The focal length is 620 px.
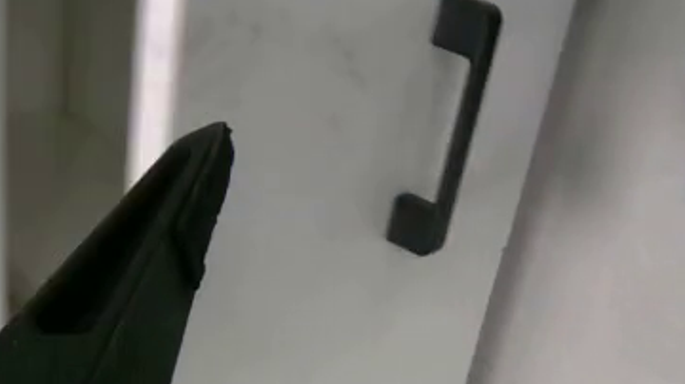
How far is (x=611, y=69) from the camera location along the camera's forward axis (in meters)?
0.558

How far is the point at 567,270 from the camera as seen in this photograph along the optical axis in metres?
0.621

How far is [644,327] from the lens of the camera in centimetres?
58.1

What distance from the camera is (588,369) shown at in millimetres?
626

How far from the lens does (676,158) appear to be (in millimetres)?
533

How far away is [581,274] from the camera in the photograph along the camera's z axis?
2.010 feet

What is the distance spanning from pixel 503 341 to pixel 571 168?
0.704 ft

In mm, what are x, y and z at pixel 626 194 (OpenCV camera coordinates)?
(272, 3, 569)

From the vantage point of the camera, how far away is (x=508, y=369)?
0.689 m

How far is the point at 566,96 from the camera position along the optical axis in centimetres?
58.9

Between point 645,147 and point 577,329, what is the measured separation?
0.204 metres

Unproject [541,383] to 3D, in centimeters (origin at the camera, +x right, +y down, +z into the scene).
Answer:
(21.8, 21.1, 66.4)

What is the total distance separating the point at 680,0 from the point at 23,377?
0.575 meters

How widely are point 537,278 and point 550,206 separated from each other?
0.082m

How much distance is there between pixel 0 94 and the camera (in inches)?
9.14

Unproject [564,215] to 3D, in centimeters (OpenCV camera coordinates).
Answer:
(22.6, 2.5, 61.5)
